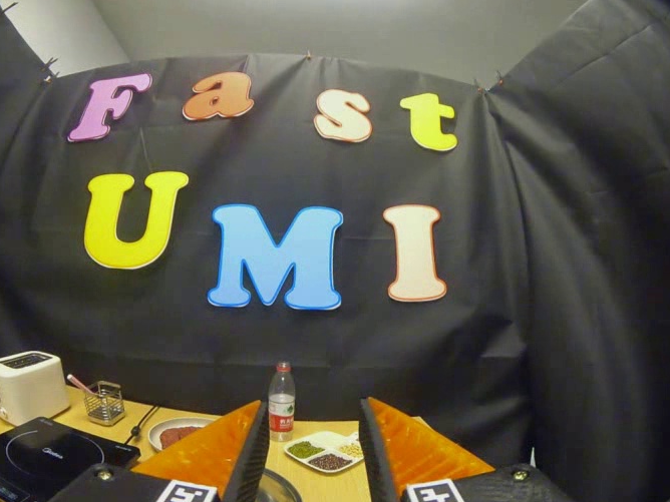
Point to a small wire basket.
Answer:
(104, 402)

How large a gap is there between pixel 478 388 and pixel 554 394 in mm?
224

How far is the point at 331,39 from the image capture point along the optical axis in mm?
1789

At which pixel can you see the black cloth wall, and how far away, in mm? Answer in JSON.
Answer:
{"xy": [571, 304], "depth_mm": 584}

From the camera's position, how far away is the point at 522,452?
0.590 m

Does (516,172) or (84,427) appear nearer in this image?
(84,427)

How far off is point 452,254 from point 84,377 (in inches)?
44.11

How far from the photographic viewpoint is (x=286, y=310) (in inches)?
30.77

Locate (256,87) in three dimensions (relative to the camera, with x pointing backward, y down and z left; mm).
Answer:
(-905, -610, 244)

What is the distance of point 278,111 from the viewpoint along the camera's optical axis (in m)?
0.895

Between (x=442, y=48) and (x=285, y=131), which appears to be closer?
(x=285, y=131)

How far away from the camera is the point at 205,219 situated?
79.6 centimetres

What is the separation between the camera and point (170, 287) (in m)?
0.745

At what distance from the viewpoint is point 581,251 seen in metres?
0.589

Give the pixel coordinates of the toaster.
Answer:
(24,387)

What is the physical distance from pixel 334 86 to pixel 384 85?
179 millimetres

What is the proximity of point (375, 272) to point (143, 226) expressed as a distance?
0.639 metres

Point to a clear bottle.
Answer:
(281,402)

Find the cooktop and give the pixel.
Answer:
(43,459)

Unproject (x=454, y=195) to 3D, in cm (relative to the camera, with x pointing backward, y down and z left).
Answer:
(-88.4, -18.5, -35.0)

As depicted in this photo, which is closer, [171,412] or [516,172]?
[171,412]

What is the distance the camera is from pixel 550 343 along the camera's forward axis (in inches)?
24.12
